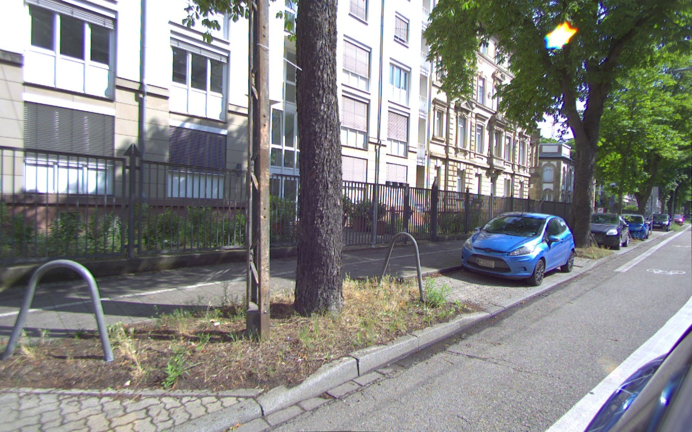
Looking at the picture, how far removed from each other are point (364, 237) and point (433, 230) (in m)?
2.68

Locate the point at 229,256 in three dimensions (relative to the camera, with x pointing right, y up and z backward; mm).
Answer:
(-2422, -934, -7731)

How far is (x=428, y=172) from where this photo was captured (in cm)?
2377

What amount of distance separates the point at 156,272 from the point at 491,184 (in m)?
29.2

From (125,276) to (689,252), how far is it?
18887 millimetres

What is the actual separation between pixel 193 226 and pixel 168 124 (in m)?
6.37

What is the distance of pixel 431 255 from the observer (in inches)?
387

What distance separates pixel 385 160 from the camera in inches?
814

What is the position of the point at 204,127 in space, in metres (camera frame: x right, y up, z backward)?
(-5.09, 3.02, -13.33)

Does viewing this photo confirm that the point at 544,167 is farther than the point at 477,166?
Yes

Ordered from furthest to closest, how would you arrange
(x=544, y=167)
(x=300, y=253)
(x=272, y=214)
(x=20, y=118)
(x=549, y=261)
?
(x=544, y=167) → (x=20, y=118) → (x=549, y=261) → (x=300, y=253) → (x=272, y=214)

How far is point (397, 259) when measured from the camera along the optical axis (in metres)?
8.91

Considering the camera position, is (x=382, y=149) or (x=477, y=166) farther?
(x=477, y=166)

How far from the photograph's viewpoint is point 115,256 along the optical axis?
650cm

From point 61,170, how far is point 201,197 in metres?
4.14

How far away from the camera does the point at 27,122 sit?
9.93m

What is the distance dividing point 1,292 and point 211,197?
8.81 meters

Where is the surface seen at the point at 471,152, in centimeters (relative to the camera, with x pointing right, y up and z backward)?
(1009, 447, -2772)

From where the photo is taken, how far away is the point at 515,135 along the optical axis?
112 feet

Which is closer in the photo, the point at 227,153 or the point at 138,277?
the point at 138,277

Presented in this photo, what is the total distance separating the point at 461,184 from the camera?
89.7 feet

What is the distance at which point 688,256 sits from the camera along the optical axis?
12.7m

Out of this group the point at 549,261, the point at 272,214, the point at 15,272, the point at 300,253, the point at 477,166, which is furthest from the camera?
the point at 477,166
